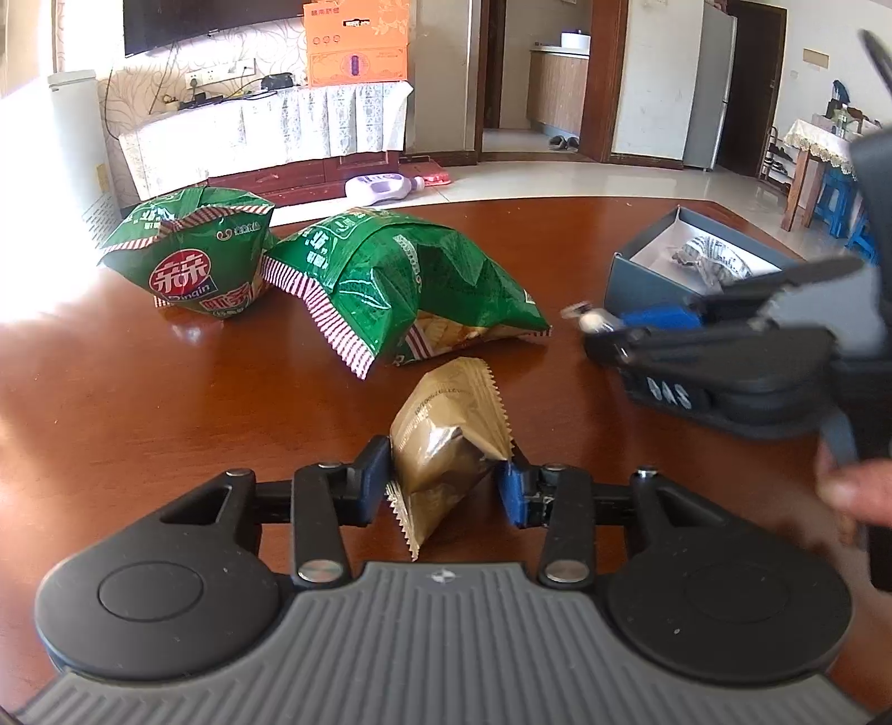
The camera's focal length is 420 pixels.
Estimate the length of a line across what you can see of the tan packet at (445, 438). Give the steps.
Physical size ~ 5.2 cm
Edge pixels: (389, 500), (495, 386)
Size in pixels = sqrt((495 - 389)**2 + (500 - 386)**2) = 156 px
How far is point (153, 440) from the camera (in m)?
0.168
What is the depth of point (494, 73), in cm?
299.8
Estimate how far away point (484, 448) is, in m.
0.116
